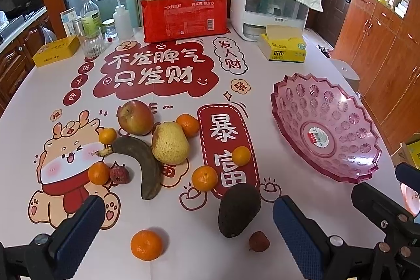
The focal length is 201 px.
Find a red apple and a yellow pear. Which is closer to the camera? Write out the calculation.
Red apple: at (135, 117), depth ≈ 35.1 cm
Yellow pear: at (170, 143), depth ≈ 30.3 cm
Compare the depths: 30.3 < 35.1
Closer to the camera: yellow pear
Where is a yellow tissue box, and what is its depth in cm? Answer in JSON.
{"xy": [284, 45], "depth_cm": 50.6}
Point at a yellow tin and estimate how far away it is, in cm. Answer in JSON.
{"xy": [55, 51], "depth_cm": 57.1}
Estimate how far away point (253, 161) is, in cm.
35.1
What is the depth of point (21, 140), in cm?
39.2
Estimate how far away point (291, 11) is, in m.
0.494
